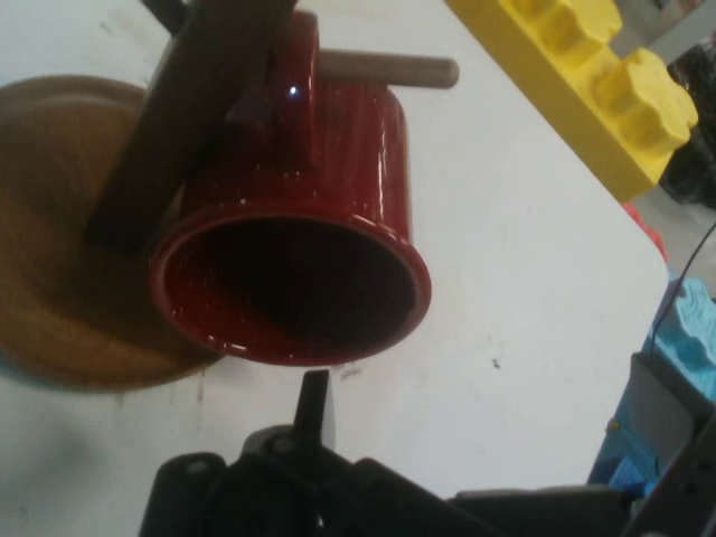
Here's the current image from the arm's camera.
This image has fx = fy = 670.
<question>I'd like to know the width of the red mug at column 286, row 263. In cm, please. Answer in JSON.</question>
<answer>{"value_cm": 8.9}</answer>
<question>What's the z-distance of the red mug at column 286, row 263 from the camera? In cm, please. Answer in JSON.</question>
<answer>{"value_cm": 31.1}</answer>
